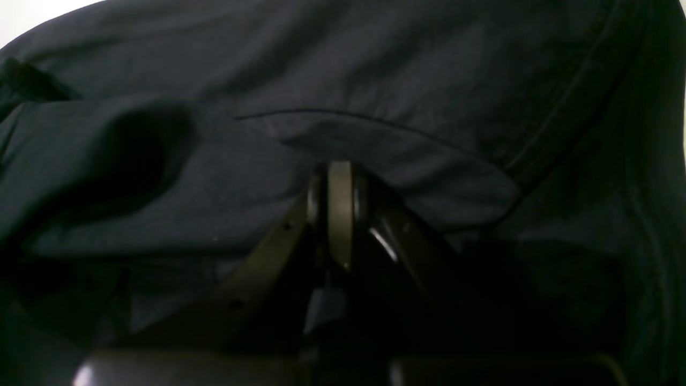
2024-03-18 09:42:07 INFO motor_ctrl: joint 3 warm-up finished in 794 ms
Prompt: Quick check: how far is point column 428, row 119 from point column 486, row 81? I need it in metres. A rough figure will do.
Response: 0.02 m

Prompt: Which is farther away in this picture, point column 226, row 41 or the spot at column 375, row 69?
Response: point column 226, row 41

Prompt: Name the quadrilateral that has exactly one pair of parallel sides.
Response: A trapezoid (trapezium in British English)

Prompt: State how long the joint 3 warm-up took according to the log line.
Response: 794 ms

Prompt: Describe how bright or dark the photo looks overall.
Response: Mostly dark and dim

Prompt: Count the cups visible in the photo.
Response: There are no cups in the photo.

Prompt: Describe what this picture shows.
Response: A close-up of dark, crumpled fabric with visible seams, with the dark, blurry parts of a gripper in front of it at the bottom centre.

